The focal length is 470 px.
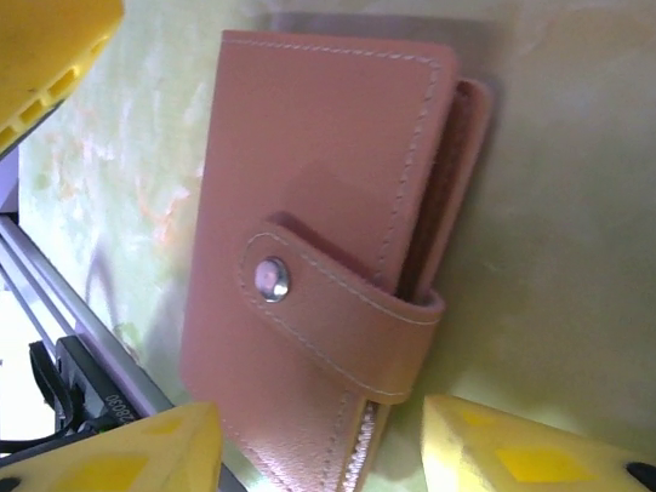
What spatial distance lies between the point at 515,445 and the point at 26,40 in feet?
0.47

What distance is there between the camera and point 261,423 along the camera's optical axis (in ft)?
0.41

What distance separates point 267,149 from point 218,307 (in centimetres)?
4.8

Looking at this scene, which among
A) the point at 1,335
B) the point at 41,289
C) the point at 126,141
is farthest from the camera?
the point at 1,335

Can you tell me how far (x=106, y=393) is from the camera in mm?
233

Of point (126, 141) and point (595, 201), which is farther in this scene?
point (126, 141)

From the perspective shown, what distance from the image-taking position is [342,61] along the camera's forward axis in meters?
0.10

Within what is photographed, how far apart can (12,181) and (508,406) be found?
47.3cm

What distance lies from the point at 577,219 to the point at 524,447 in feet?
0.13

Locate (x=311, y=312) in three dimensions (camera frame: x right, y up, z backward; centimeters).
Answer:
(-0.4, -1.4, -10.2)

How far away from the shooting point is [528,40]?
8.5 centimetres

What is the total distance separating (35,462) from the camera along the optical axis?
0.224 feet

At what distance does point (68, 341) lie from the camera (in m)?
0.27

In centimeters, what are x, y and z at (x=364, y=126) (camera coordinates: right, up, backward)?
(0.7, 2.4, -9.3)

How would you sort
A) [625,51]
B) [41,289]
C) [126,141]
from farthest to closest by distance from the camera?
[41,289] → [126,141] → [625,51]

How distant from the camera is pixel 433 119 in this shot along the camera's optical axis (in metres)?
0.08

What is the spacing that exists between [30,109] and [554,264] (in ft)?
0.45

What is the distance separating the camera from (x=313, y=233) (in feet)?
0.34

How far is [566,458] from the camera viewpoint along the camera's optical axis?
0.07 metres

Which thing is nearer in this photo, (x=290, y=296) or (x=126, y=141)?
(x=290, y=296)

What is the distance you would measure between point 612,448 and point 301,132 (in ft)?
0.26

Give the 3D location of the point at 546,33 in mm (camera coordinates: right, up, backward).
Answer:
(38, 37, -83)
